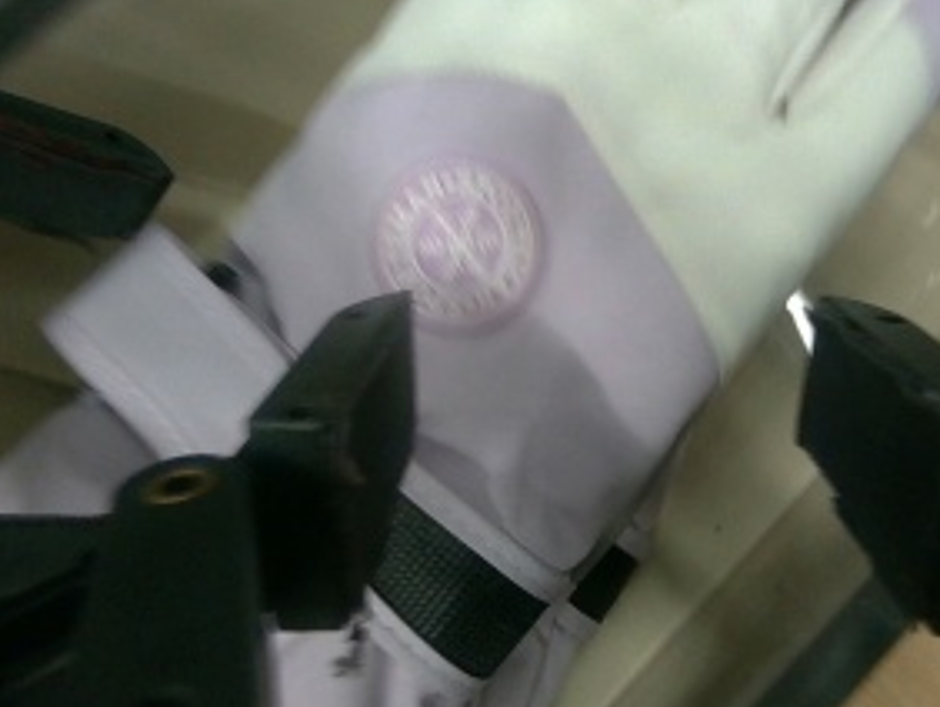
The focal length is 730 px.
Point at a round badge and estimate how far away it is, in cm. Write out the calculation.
Position in the image: (458, 225)
Endpoints: (378, 245), (538, 245)
Span in pixels = 538 - 378 = 160 px
Physical span ≈ 2.8 cm
Depth = focal length * physical span / span in pixels = 730 * 2.8 / 160 = 12.8 cm
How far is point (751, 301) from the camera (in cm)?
12.6
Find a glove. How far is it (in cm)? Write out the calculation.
Position in the image: (611, 128)
Endpoints: (361, 54), (746, 341)
Span in pixels = sqrt((746 - 361)^2 + (341 - 54)^2) = 480 px
Physical span ≈ 9.0 cm
Depth = focal length * physical span / span in pixels = 730 * 9.0 / 480 = 13.7 cm
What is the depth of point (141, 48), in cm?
17.0
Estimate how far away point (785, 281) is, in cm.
12.8
